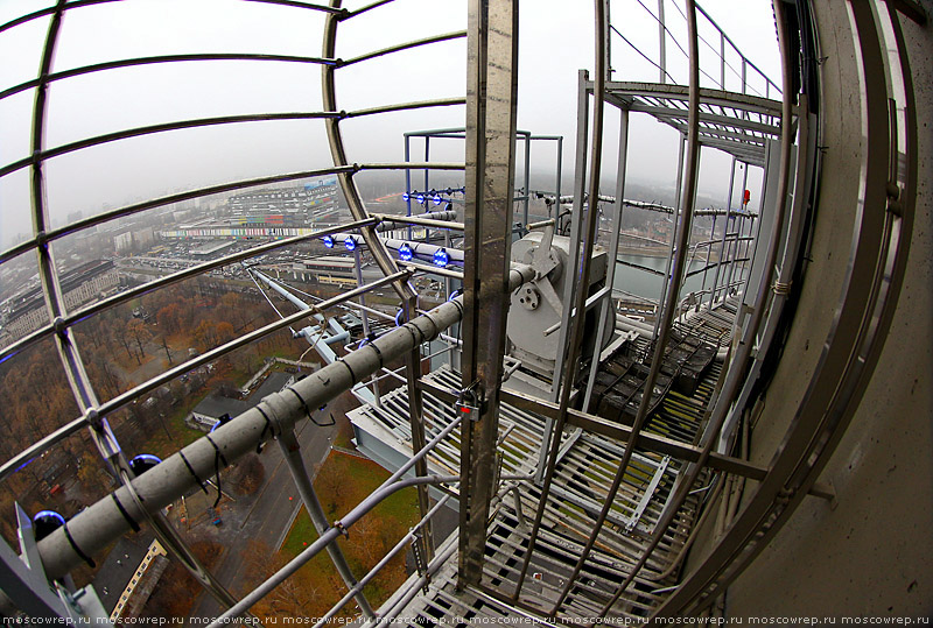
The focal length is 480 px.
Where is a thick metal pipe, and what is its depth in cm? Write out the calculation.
Pixel: (241, 437)
Opposite edges: (42, 559), (525, 266)
Apparent size = √((525 - 42)² + (559 - 266)²) = 565 px
Real size ≈ 184.8 cm
Depth = focal length × real size / apparent size = 480 × 184.8 / 565 = 157.0 cm
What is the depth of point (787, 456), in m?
1.653
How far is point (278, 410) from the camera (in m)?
1.618
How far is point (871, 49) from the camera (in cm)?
139.6
